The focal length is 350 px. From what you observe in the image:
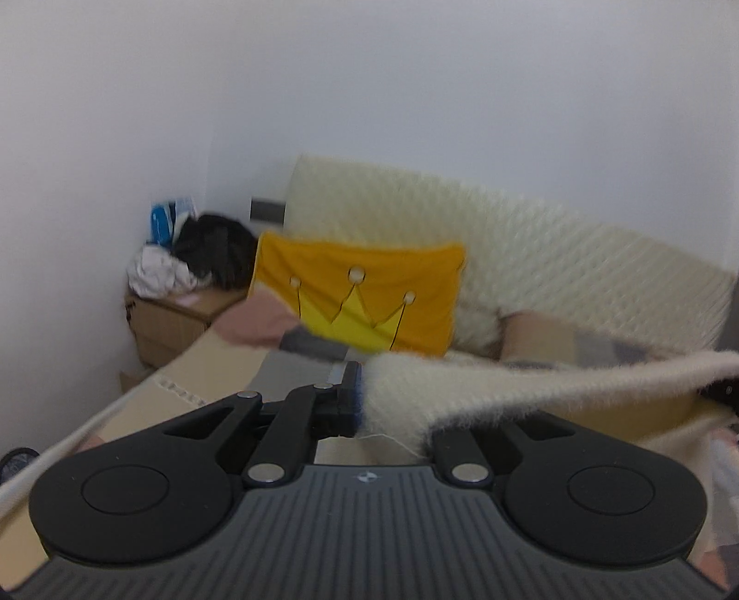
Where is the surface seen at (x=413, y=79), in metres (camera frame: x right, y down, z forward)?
(0.151, -0.731, 1.026)

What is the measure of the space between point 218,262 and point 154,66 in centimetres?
77.9

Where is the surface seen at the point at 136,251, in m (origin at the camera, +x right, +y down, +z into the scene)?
(-0.857, -0.149, 1.066)

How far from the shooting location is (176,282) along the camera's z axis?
103.5 centimetres

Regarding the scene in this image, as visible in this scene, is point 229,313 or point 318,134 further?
point 318,134

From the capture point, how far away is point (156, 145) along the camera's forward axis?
100.8cm

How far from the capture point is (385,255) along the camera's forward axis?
3.322 feet

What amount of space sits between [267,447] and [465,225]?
3.395 ft

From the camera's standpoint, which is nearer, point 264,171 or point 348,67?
point 348,67

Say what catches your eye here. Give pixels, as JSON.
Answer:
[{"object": "fuzzy cream garment", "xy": [485, 388]}]

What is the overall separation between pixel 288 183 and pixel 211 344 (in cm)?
69.0

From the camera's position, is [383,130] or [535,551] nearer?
[535,551]

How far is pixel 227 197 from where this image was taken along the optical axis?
132.5 cm

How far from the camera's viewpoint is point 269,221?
129.5 cm

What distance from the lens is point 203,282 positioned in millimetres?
1105

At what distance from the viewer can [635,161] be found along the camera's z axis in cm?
87.1

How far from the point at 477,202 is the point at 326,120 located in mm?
614

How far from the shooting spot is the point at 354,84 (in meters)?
1.084
